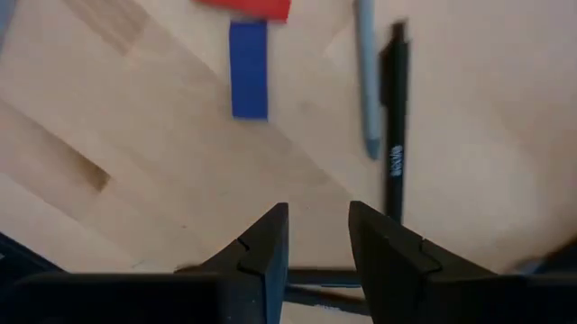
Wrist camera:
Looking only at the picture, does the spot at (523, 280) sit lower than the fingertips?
yes
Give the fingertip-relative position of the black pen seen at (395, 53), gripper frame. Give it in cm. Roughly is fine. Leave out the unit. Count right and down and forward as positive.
[+5, -6, +7]
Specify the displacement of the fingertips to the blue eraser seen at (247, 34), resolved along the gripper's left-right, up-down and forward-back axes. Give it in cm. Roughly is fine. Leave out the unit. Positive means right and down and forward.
[-3, -7, +7]
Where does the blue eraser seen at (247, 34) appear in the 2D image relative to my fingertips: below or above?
above
